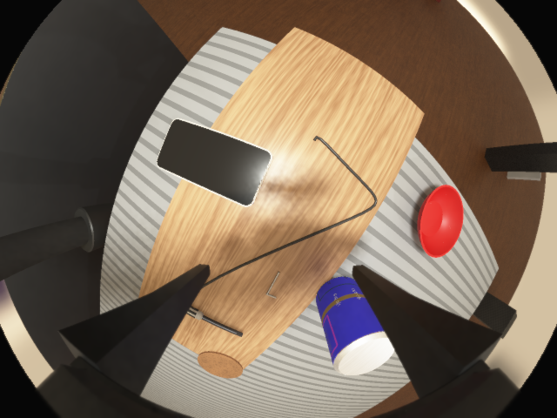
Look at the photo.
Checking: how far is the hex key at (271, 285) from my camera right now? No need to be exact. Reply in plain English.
The hex key at (271, 285) sits 237 millimetres from the camera.
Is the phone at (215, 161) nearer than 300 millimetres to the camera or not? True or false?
True
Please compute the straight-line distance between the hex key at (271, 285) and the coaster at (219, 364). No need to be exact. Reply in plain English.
The coaster at (219, 364) lies at a distance from the hex key at (271, 285) of about 227 millimetres.
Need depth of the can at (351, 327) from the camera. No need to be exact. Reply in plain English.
Along the camera's viewing axis, the can at (351, 327) is 138 millimetres out.
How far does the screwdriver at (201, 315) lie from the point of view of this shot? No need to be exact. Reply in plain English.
The distance from the camera to the screwdriver at (201, 315) is 238 millimetres.
